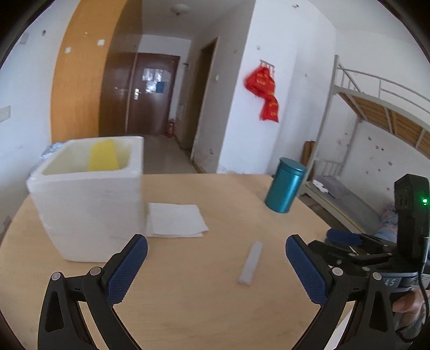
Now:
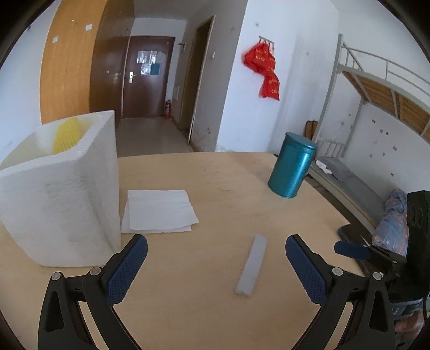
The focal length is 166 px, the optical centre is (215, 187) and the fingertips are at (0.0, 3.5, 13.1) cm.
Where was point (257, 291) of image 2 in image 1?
[255, 281]
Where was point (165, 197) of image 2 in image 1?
[181, 210]
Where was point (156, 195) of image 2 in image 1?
[173, 208]
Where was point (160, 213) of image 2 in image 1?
[177, 222]
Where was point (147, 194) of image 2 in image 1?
[165, 207]
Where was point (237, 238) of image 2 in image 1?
[239, 243]
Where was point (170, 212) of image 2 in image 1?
[186, 222]
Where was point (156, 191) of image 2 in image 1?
[172, 205]
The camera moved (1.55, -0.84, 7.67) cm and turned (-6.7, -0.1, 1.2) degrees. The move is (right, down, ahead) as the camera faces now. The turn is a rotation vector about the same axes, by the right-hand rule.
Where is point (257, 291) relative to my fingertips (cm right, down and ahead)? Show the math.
Match in image 1: (255, 281)
Lens distortion: large, but it mostly cancels out here
Corrected for the turn = (255, 281) rotated by (6.7, 0.1, -1.2) degrees = (255, 256)
Disparity in y = 256 − 291 = -35 px
Pixels from centre = 256 − 187 = 69 px
Depth = (focal length × move down − pixels from centre × move ahead) ÷ disparity = (166 × (-0.84) − 69 × 7.67) ÷ (-35) = (-139.44 − 529.23) ÷ (-35) = -668.67 ÷ (-35) = 19.1 cm
Right of the camera ≈ 5.7 cm
Down from the camera ≈ 14.3 cm
Offset = (right, down, depth) − fingertips = (5.7, 14.3, 19.1) − (0.0, 3.5, 13.1) = (5.7, 10.8, 6.0) cm
If I closed now, would that point be between the fingertips? no
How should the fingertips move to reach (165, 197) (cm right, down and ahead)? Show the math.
Match in image 1: (181, 210)
Lens distortion: small
Corrected for the turn = (181, 210) rotated by (6.7, 0.1, -1.2) degrees = (182, 191)
Disparity in x = 182 − 165 = 17 px
Pixels from centre = 182 − 215 = -33 px
Depth = (focal length × move right − pixels from centre × move ahead) ÷ disparity = (166 × 1.55 − (-33) × 7.67) ÷ 17 = (257.3 − (-253.11)) ÷ 17 = 510.41 ÷ 17 = 30.0 cm
Right of the camera ≈ -9.3 cm
Down from the camera ≈ 1.9 cm
Offset = (right, down, depth) − fingertips = (-9.3, 1.9, 30.0) − (0.0, 3.5, 13.1) = (-9.3, -1.6, 16.9) cm
If I closed now, would that point be between the fingertips? no
